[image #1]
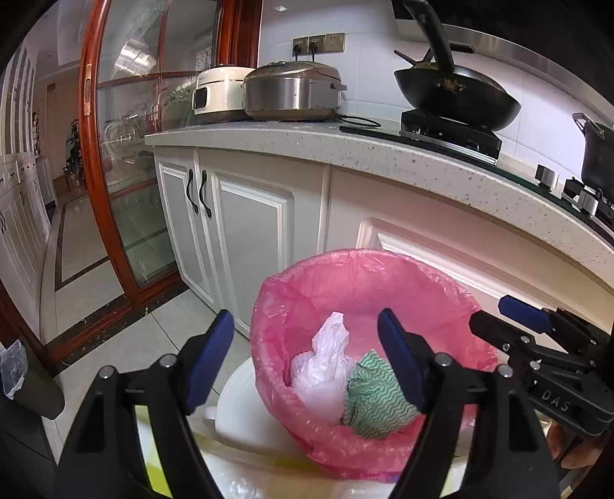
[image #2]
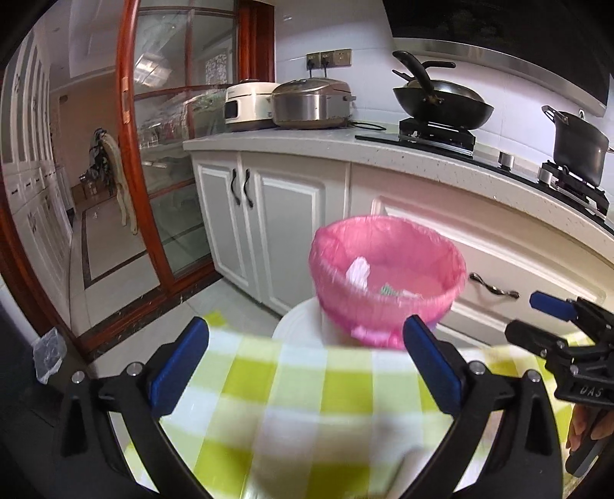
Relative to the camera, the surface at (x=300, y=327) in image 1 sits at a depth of 26.2 cm.
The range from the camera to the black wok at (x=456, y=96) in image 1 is 28.9 cm.
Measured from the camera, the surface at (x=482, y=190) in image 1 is 19.0 cm away.
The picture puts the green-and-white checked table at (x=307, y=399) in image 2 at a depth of 22.3 cm.
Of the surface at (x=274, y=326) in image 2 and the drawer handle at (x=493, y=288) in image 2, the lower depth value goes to the drawer handle at (x=493, y=288) in image 2.
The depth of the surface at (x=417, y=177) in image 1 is 23.2 cm.
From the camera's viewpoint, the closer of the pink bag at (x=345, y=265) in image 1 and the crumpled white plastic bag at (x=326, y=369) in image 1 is the crumpled white plastic bag.
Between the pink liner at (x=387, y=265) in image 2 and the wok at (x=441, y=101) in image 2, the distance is 41.5 cm.
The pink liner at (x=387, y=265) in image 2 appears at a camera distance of 48.0 cm.
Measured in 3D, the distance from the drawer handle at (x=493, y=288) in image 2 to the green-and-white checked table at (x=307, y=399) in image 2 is 40.2 cm.
